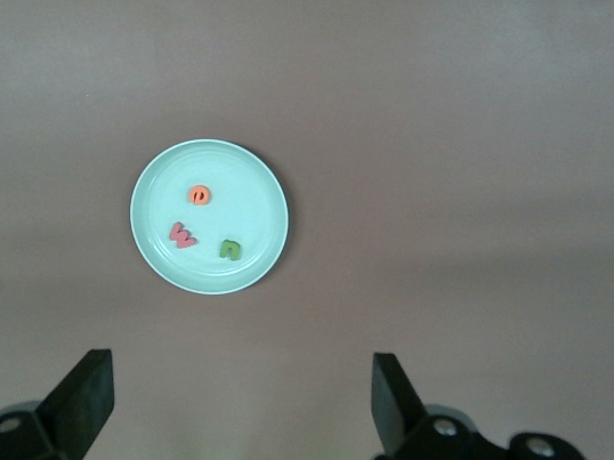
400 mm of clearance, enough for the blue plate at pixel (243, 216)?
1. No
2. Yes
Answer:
2
